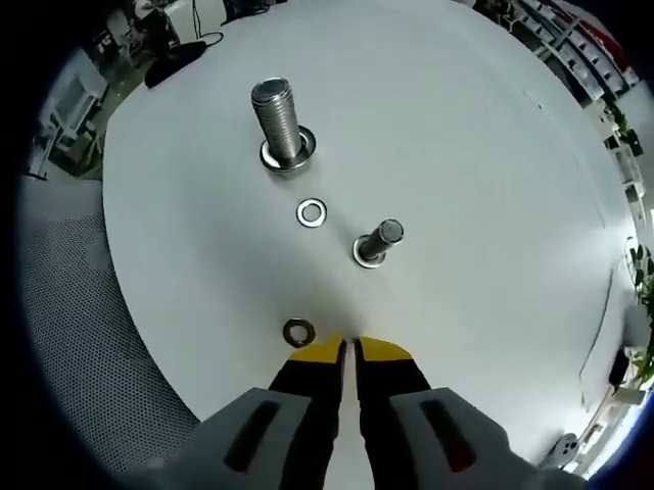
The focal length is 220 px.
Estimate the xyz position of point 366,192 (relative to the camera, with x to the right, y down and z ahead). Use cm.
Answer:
(2.0, -3.8, 15.3)

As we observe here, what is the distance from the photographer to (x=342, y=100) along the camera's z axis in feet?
0.548

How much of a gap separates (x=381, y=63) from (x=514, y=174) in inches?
7.69

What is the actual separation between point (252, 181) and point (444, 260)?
0.515 feet

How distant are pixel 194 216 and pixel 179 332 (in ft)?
0.316

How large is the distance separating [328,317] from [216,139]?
0.588 ft

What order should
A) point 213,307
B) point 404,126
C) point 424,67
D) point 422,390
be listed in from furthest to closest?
point 424,67
point 404,126
point 213,307
point 422,390

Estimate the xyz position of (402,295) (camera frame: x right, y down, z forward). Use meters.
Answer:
(0.044, 0.036, 0.143)

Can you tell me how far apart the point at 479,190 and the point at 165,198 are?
28.6 cm

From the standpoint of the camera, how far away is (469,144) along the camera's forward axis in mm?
169

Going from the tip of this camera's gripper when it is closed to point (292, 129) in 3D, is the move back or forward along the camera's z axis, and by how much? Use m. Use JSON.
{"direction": "back", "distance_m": 0.021}

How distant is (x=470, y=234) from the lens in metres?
0.154

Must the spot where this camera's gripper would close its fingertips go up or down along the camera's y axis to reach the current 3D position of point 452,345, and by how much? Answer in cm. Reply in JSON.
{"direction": "down", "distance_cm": 2.4}

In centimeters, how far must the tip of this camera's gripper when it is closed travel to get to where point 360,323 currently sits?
1.2

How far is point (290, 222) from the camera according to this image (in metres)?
0.147

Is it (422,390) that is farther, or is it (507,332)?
(507,332)

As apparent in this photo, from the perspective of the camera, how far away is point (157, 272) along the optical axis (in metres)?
0.135

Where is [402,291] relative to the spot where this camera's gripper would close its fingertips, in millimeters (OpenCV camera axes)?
(32, -22, 16)

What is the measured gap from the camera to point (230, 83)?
0.167 meters

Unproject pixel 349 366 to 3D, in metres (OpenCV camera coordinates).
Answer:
(0.007, 0.086, 0.133)

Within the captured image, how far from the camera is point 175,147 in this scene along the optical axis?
6.01 inches

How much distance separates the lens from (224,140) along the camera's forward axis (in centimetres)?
15.5

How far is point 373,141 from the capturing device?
0.528ft

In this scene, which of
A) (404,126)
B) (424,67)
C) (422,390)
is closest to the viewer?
(422,390)

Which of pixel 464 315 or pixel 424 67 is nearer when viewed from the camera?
pixel 464 315

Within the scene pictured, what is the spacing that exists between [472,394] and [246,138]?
0.304m

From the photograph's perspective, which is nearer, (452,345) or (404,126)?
(452,345)
